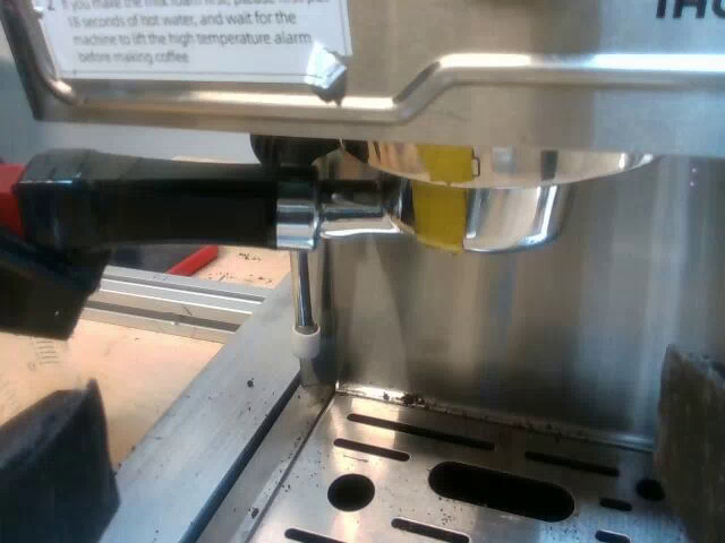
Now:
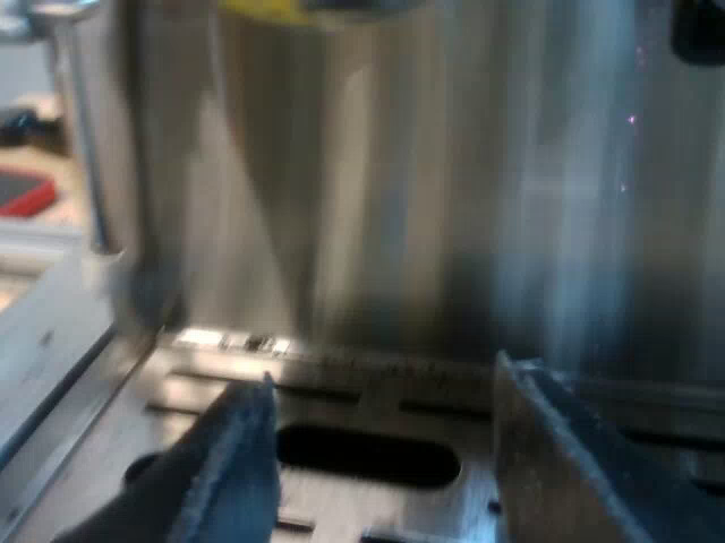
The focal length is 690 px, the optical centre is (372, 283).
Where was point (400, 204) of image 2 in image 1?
[533, 305]
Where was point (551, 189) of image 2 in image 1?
[650, 303]
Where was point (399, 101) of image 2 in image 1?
hidden
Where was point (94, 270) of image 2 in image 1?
[299, 342]
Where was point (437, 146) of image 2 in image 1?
[565, 267]
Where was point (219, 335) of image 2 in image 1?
[382, 389]
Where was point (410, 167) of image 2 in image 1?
[543, 280]
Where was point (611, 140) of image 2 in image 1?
[697, 273]
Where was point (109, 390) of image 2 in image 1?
[306, 426]
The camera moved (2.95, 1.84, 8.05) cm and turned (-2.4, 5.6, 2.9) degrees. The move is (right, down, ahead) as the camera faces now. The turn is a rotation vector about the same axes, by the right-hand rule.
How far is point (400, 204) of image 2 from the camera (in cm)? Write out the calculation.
In image 1: (533, 305)
Lens distortion: small
With the camera's turn undone = (533, 305) rotated by (2.4, -5.6, -2.9) degrees = (463, 270)
Parallax in y = 270 - 204 = 66 px
Pixels from centre = 270 - 283 = -13 px
Depth = (focal length · move down - pixels from centre · move ahead) / parallax = (690 · 1.84 - (-13) · 8.05) / 66 = (1269.6 - (-104.65)) / 66 = 1374.25 / 66 = 20.8 cm
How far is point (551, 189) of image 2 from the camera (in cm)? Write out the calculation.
In image 1: (650, 303)
Lens distortion: small
With the camera's turn undone = (650, 303) rotated by (2.4, -5.6, -2.9) degrees = (574, 262)
Parallax in y = 262 - 189 = 73 px
Pixels from centre = 262 - 283 = -21 px
Depth = (focal length · move down - pixels from centre · move ahead) / parallax = (690 · 1.84 - (-21) · 8.05) / 73 = (1269.6 - (-169.05)) / 73 = 1438.65 / 73 = 19.7 cm
